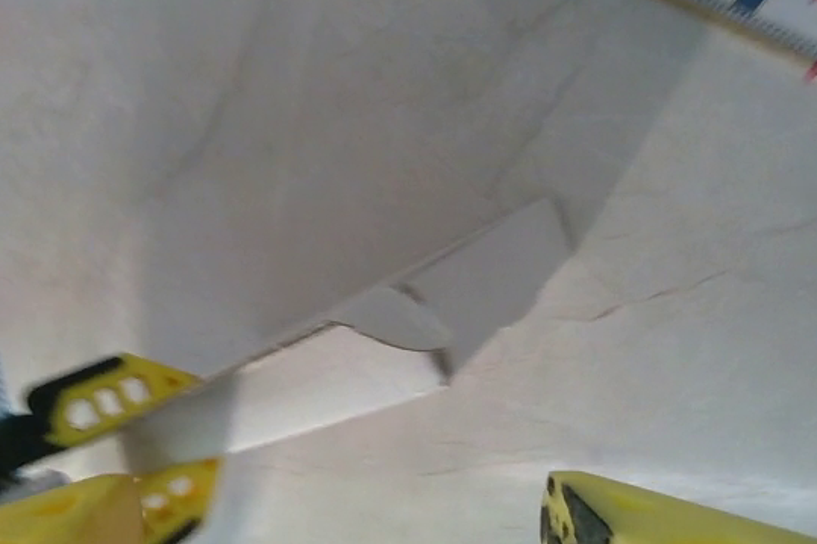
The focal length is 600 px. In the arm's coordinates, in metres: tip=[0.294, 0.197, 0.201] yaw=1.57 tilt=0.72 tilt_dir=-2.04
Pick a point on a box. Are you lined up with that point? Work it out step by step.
Box: pixel (305, 368)
Going straight down, the gripper lands at: (625, 305)
Error right in the picture: about -0.054 m
Error up in the picture: about -0.002 m
Picture right, in the arm's axes = (cos(yaw), sin(yaw)) = (cos(1.57), sin(1.57)) = (0.001, 1.000)
Picture up, in the arm's axes = (-sin(yaw), cos(yaw)) = (-1.000, 0.001)
Move = error right * picture right + error up * picture up = -0.054 * (0.001, 1.000) + (-0.002) * (-1.000, 0.001) = (0.002, -0.054) m
Goal = tip + move = (0.294, 0.197) + (0.002, -0.054) = (0.296, 0.143) m
Length of the move = sqrt(0.002^2 + (-0.054)^2) = 0.054 m
Lined up (within 0.02 m)? 0.054 >= 0.02, so no
